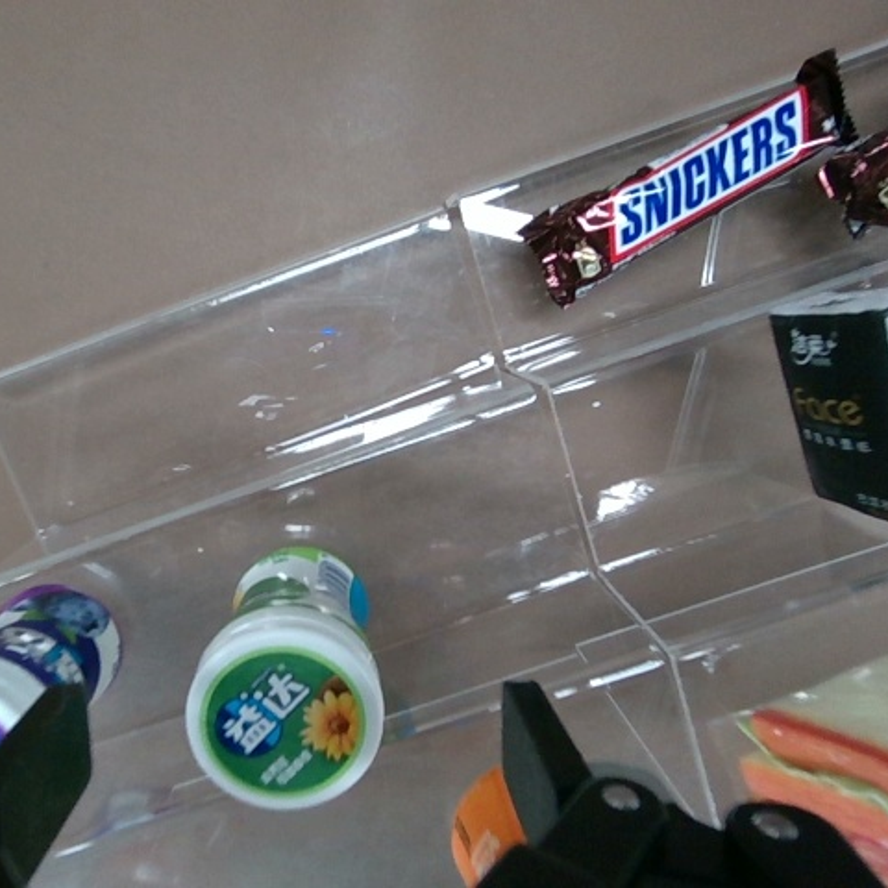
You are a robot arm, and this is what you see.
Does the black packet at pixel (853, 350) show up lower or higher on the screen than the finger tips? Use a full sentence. The black packet at pixel (853, 350) is higher in the 2D image.
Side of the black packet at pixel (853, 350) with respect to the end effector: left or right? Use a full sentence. The black packet at pixel (853, 350) lies to the gripper's right.
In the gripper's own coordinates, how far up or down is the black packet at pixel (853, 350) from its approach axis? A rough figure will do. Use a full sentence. The TCP, moving up or down in the gripper's own frame to center on the black packet at pixel (853, 350), needs to go 0.07 metres up.
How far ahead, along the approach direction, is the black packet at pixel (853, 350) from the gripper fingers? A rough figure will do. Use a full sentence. Along the gripper's pointing direction, the black packet at pixel (853, 350) lies ahead of the fingertips by 0.07 metres.
